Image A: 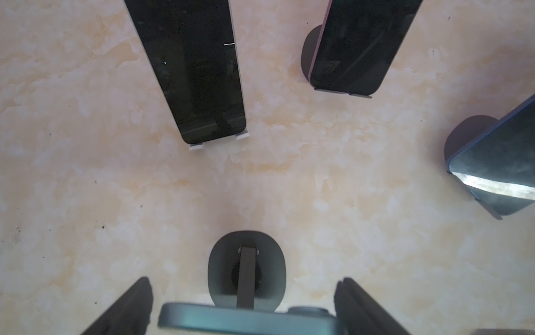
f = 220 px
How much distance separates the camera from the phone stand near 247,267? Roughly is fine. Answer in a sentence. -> It's about 0.21 m away.
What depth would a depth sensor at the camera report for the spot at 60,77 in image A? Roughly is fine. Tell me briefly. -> Roughly 0.24 m.
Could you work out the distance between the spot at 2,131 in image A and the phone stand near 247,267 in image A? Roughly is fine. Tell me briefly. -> 0.32 m or so.
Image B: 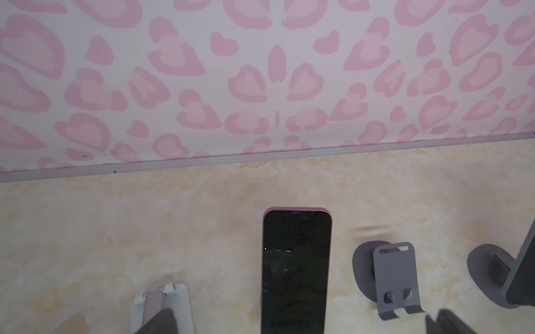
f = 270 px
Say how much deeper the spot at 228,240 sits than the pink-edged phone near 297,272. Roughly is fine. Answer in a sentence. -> The spot at 228,240 is farther by 0.13 m.
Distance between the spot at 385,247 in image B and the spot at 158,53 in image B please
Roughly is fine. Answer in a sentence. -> They're about 0.38 m apart.
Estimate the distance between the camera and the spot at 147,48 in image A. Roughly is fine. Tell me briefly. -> About 0.16 m from the camera.
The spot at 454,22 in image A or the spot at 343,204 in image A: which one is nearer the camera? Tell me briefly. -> The spot at 343,204 in image A, I think.
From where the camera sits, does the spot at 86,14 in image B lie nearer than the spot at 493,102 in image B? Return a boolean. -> true
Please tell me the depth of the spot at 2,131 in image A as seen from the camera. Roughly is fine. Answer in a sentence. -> That's 0.23 m.
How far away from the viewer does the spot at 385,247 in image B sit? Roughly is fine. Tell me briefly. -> Depth: 0.33 m.
